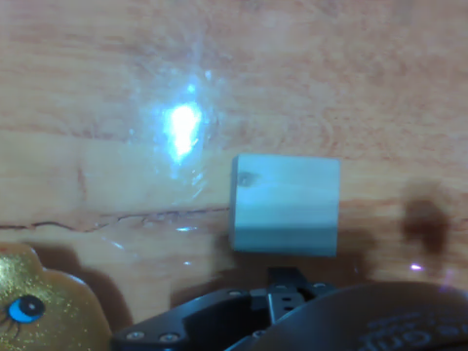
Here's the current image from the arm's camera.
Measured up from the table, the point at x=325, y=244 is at 4 centimetres.
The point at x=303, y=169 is 4 centimetres above the table.
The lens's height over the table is 26 centimetres.
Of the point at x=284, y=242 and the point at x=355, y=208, the point at x=284, y=242 is higher.
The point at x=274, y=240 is 4 centimetres above the table.
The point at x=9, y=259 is 7 centimetres above the table.
